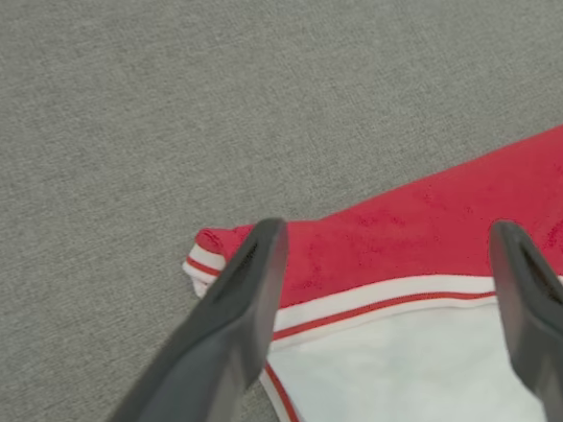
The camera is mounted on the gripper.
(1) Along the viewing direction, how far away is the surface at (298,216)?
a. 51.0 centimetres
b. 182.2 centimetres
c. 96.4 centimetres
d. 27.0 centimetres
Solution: d.
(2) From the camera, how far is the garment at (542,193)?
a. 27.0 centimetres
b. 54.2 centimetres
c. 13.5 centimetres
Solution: a.
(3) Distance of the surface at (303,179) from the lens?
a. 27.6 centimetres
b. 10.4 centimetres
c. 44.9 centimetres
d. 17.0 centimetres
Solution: a.
